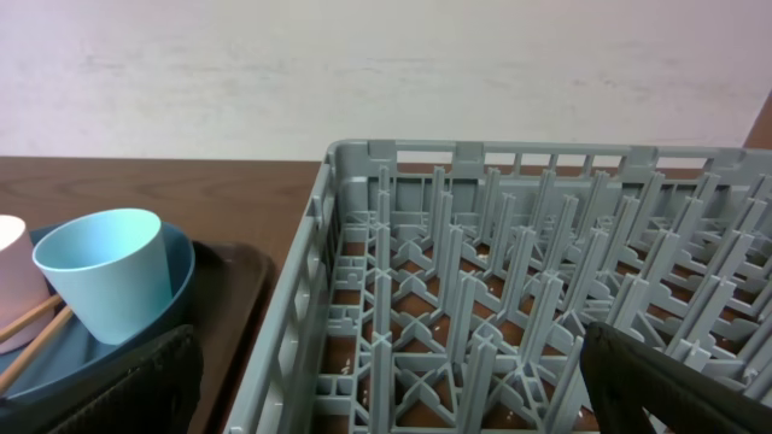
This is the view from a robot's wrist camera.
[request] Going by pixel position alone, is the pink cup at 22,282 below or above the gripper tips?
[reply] above
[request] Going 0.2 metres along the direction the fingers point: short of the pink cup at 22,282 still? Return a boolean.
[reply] false
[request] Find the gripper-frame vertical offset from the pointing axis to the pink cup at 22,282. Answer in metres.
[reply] down: 0.086 metres
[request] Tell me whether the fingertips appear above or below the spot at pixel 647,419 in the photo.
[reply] above
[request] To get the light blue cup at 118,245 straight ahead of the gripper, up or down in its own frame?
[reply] down
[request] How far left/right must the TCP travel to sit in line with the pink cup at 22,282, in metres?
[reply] left: 0.256 metres
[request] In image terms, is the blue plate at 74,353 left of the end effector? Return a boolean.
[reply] true
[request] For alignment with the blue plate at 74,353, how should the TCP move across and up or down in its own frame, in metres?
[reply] left: 0.229 metres, then down: 0.141 metres
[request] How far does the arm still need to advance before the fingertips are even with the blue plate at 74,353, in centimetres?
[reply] about 14.5 centimetres
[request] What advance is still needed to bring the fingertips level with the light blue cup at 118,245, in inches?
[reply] about 7.5 inches
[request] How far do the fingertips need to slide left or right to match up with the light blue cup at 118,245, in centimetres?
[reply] left: 20.6 centimetres
